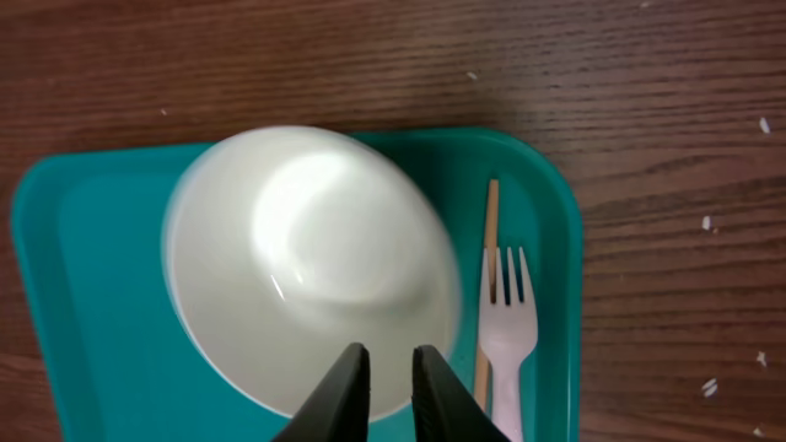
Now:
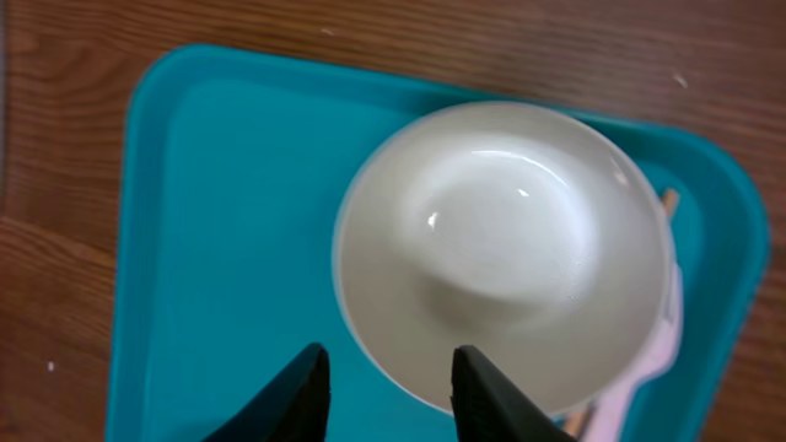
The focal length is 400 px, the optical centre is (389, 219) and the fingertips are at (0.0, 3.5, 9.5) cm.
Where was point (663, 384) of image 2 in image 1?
[543, 360]
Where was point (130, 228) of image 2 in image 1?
[47, 334]
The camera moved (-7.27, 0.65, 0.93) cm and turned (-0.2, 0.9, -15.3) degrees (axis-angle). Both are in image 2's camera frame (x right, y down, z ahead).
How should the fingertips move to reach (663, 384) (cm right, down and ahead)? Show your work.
In image 1: (543, 360)
Lens distortion: small
With the camera's turn undone = (543, 360) rotated by (0.2, -0.9, 15.3) degrees = (494, 392)
Disparity in x = 494 − 663 = -169 px
Pixels from centre = 494 − 389 = 105 px
Depth = (focal length × move right − pixels from centre × move ahead) / disparity = (400 × (-7.27) − 105 × 0.93) / (-169) = (-2908 − 97.65) / (-169) = -3005.65 / (-169) = 17.8 cm
Right of the camera ≈ 12.4 cm
Down from the camera ≈ 7.5 cm
Offset = (right, down, depth) − fingertips = (12.4, 7.5, 17.8) − (0.0, 3.5, 9.5) = (12.4, 4.0, 8.3) cm
Between the fingers? no
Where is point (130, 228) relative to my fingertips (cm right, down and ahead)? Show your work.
In image 1: (47, 334)
Lens distortion: small
With the camera's turn undone = (47, 334) rotated by (0.2, -0.9, 15.3) degrees = (18, 238)
Disparity in x = 18 − 130 = -112 px
Pixels from centre = 18 − 389 = -371 px
Depth = (focal length × move right − pixels from centre × move ahead) / disparity = (400 × (-7.27) − (-371) × 0.93) / (-112) = (-2908 − (-345.03)) / (-112) = -2562.97 / (-112) = 22.9 cm
Right of the camera ≈ -15.0 cm
Down from the camera ≈ 0.6 cm
Offset = (right, down, depth) − fingertips = (-15.0, 0.6, 22.9) − (0.0, 3.5, 9.5) = (-15.0, -2.9, 13.4) cm
Between the fingers? no
